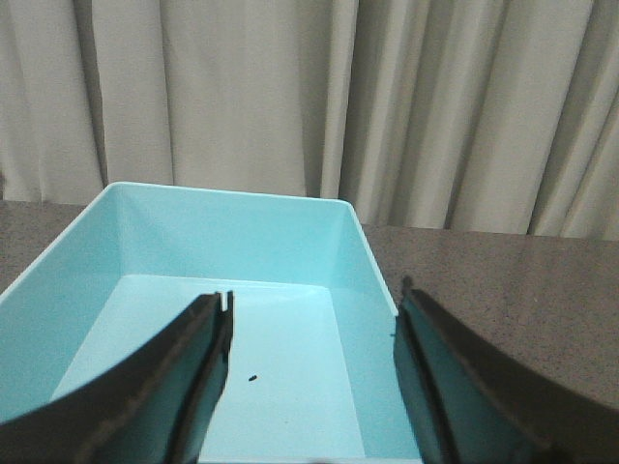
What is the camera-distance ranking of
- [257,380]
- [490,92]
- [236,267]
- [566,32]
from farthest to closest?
1. [490,92]
2. [566,32]
3. [236,267]
4. [257,380]

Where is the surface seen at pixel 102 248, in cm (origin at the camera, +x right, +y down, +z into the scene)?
(-18.9, 3.5, 43.2)

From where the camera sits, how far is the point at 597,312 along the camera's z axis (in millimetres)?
543

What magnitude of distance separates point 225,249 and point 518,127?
1.523ft

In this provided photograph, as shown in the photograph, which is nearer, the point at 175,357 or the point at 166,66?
the point at 175,357

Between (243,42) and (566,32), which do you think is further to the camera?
(566,32)

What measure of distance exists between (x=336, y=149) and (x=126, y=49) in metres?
0.297

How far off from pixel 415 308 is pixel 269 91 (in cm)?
55.0

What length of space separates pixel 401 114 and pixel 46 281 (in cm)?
51.8

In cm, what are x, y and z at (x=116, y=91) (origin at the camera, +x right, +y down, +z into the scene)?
(-24.1, -14.8, 59.5)

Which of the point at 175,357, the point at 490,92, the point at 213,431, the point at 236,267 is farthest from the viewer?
the point at 490,92

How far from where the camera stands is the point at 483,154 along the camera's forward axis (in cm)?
72.1

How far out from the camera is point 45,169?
63.0cm

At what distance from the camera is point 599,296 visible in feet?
1.907

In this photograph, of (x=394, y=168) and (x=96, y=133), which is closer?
(x=96, y=133)

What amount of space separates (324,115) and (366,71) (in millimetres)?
85

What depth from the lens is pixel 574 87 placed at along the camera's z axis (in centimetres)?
68.9

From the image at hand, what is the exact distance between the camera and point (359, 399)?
35.2cm

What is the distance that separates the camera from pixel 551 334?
1.612 ft

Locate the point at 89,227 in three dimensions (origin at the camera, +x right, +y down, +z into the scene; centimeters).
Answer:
(-18.6, 1.4, 40.3)

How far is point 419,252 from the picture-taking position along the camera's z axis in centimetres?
64.2

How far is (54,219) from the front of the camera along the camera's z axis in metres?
0.607

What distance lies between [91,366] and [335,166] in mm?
418
